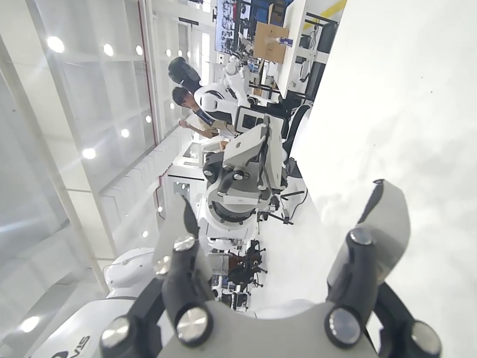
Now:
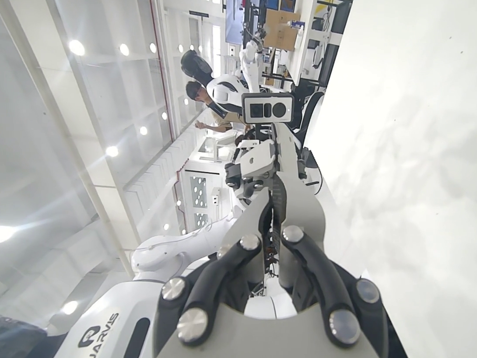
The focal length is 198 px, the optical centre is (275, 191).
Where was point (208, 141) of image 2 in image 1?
[194, 147]
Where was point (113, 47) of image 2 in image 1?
[96, 46]
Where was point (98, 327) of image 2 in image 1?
[65, 353]
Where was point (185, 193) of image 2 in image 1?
[167, 198]
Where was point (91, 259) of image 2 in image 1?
[58, 269]
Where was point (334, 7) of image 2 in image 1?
[320, 26]
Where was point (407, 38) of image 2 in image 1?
[388, 69]
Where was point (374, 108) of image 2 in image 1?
[358, 130]
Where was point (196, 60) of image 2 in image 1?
[184, 67]
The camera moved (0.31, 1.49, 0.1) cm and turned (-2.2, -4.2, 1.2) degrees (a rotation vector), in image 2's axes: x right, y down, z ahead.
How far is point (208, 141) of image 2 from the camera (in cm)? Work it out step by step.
In image 1: (194, 147)
Lens distortion: small
Corrected for the turn = (194, 147) rotated by (2.2, 4.2, -1.2) degrees = (209, 142)
Parallax in x = 209 - 208 = 1 px, too small to triangulate
Estimated depth ~ 587.3 cm
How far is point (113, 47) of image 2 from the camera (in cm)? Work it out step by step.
In image 1: (96, 46)
Lens distortion: too large to triangulate
Estimated depth ~ 366.7 cm
